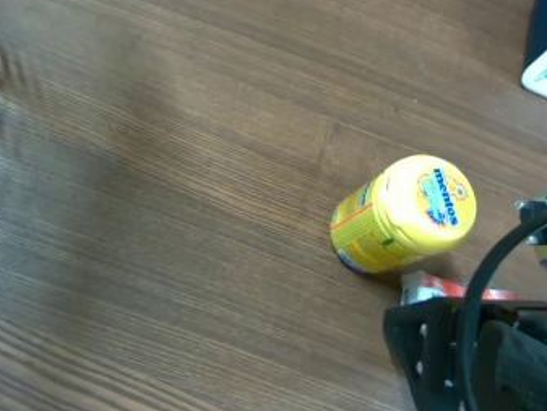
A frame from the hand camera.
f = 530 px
Along where the gripper points, the separation between its tips and the yellow container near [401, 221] is 173 millimeters.
Laterally, the yellow container lies away from the gripper tips by 105 millimeters right.
